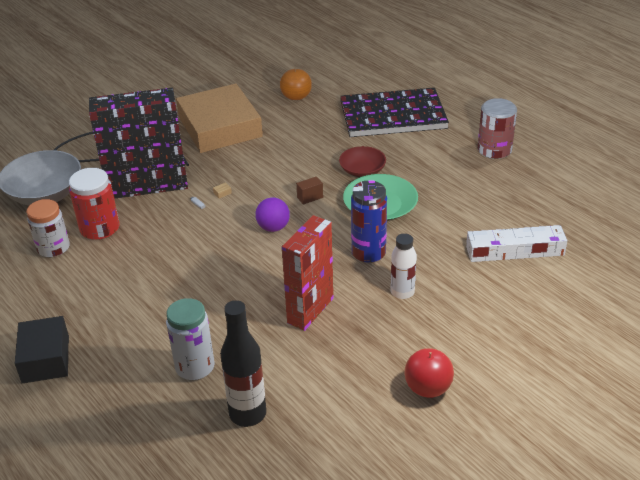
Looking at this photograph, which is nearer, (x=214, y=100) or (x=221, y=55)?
(x=214, y=100)

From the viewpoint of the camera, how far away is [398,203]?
6.085 feet

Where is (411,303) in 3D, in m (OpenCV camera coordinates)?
(0.163, 0.113, 1.640)

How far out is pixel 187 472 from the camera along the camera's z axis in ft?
4.524

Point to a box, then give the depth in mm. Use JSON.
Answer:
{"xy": [139, 141], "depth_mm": 1824}

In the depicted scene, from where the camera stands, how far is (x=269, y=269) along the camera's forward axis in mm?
1720

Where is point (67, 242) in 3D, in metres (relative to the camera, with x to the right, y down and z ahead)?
(-0.485, 0.005, 1.770)

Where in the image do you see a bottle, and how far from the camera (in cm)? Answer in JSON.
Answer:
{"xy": [242, 369], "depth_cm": 135.6}

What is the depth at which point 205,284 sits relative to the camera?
66.70 inches

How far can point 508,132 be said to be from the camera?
1925 mm

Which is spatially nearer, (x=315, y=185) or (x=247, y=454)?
(x=247, y=454)

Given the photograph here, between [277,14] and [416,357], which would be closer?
[416,357]

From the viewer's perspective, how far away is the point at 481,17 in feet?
8.088

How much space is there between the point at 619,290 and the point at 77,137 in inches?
47.42

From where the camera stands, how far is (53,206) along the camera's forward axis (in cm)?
172.4

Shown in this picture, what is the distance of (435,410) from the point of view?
1455 mm

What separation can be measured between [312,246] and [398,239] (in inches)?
6.56

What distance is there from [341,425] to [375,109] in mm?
892

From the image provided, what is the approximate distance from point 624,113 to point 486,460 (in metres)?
1.038
